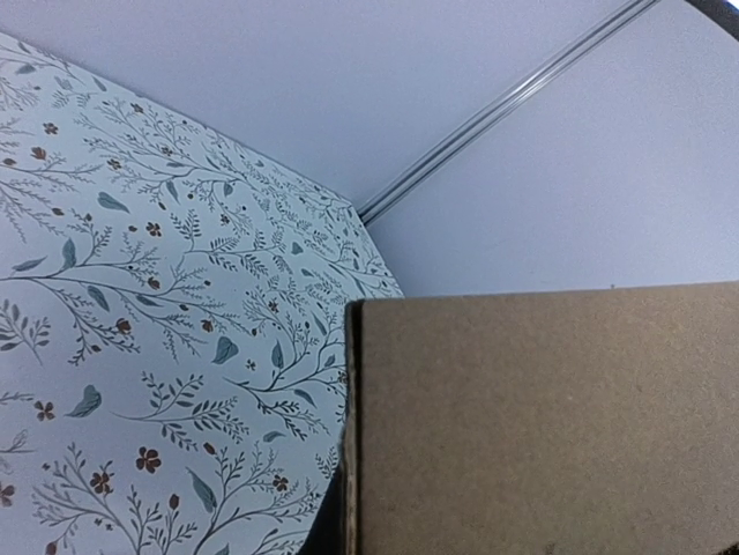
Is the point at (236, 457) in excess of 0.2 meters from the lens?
Yes.
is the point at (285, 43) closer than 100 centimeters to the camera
Yes.
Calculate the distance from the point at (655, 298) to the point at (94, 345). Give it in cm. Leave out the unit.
28
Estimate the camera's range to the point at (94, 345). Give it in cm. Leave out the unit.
21
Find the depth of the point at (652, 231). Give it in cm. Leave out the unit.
56
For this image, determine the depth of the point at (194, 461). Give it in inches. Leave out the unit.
9
